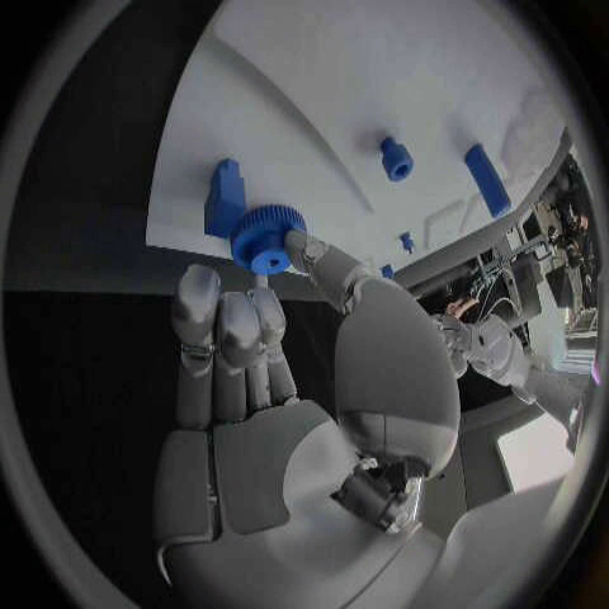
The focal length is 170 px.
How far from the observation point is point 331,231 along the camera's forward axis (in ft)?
0.50

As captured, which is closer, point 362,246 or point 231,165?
point 231,165

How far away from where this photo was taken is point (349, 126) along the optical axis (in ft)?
0.19

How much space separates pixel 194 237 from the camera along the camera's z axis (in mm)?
110

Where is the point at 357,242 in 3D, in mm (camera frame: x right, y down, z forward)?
(66, -56, 183)

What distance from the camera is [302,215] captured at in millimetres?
123

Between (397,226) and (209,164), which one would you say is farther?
(397,226)

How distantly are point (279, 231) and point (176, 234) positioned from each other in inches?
2.92

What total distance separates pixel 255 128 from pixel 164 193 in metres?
0.06

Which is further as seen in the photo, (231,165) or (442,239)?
(442,239)

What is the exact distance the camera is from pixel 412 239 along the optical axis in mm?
201

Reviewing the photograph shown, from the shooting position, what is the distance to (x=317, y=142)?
2.87 inches

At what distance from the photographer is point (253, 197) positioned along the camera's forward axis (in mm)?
96

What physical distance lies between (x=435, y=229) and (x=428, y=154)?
0.13 m

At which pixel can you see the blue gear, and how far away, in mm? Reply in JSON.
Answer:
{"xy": [267, 236], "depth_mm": 113}

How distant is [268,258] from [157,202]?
0.08 m

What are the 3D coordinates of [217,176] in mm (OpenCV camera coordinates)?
(-38, -47, 66)

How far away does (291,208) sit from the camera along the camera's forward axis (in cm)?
11.4
